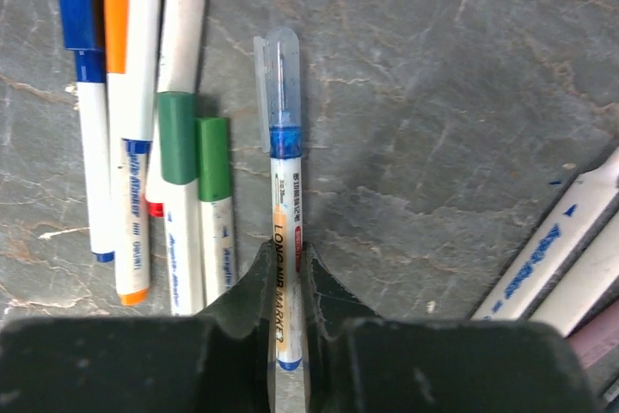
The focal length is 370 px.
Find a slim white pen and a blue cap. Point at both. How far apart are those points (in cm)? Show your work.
Slim white pen: at (591, 193), depth ≈ 13.2 cm
Blue cap: at (80, 17), depth ≈ 12.2 cm
Offset across the image ≈ 18.7 cm
Depth offset = 13.2 - 12.2 = 1.0 cm
Straight-line distance = √(offset across the image² + depth offset²) = √(18.7² + 1.0²) = 18.7 cm
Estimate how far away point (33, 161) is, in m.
0.151
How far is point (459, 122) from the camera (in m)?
0.135
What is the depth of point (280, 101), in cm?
12.6
